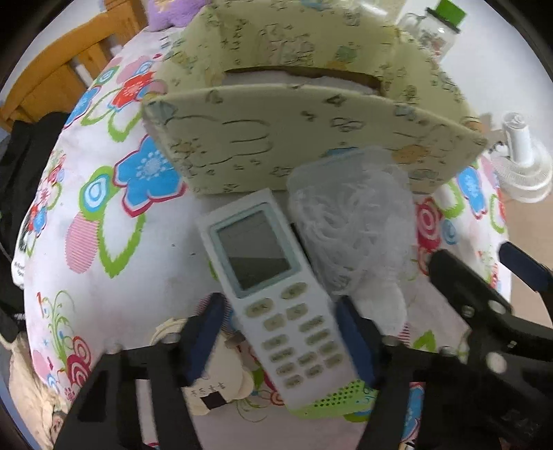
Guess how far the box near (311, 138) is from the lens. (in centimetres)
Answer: 9.6 centimeters
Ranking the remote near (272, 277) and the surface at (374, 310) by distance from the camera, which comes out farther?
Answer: the surface at (374, 310)
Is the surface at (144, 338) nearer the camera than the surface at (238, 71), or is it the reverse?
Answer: the surface at (144, 338)
